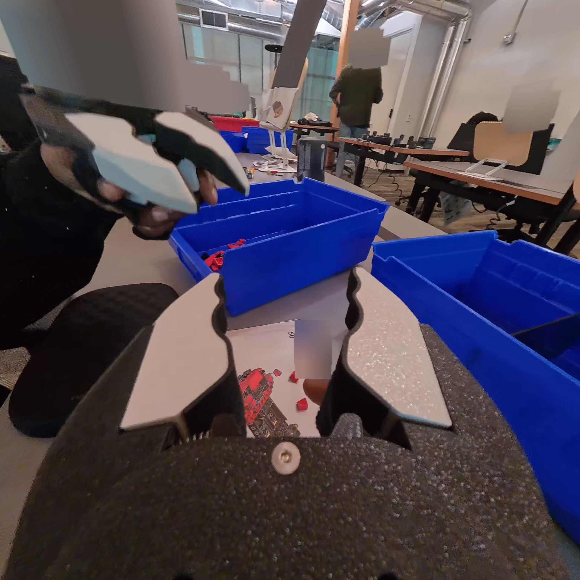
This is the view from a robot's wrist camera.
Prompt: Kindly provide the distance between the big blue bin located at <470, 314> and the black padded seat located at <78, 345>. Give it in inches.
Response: 13.7 inches

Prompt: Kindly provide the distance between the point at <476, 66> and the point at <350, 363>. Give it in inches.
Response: 247.2 inches

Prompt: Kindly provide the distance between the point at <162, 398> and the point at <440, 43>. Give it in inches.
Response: 272.0 inches

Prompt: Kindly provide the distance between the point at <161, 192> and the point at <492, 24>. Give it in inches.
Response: 250.3 inches

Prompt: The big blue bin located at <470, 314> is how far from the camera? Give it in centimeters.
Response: 18.4 centimeters

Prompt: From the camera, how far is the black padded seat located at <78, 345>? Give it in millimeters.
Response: 237 millimeters

